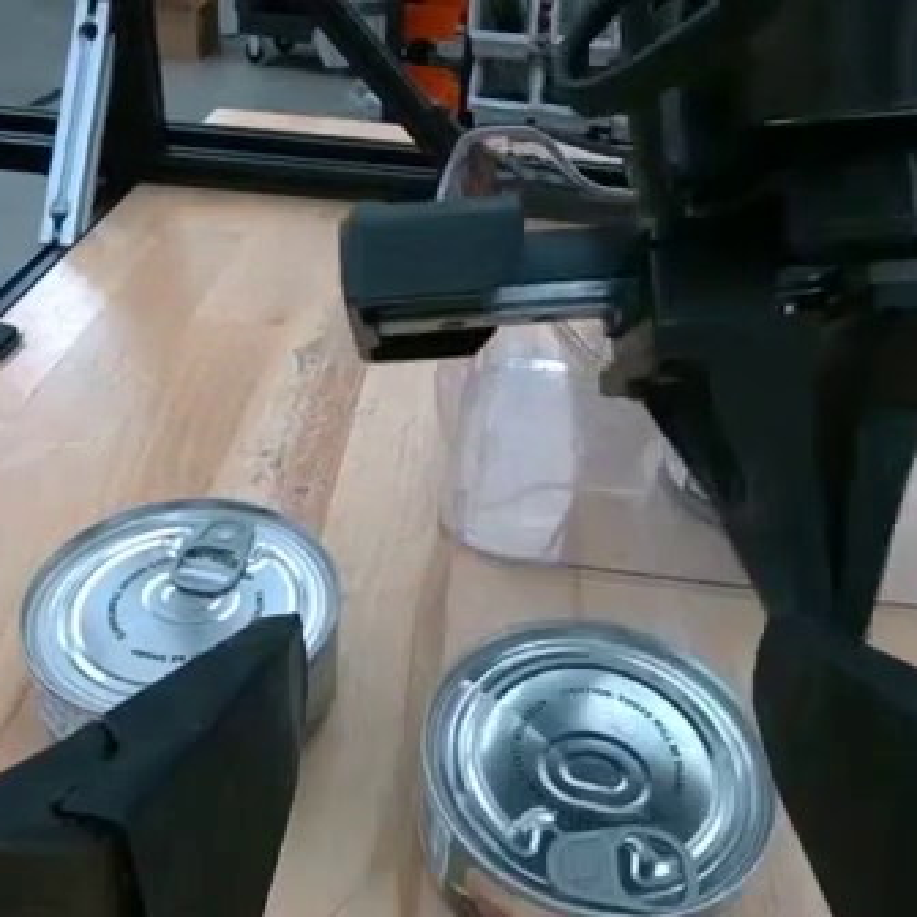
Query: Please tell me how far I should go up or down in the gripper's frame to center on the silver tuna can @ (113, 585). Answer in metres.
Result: 0.057 metres down
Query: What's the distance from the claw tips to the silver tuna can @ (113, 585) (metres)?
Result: about 0.177 metres
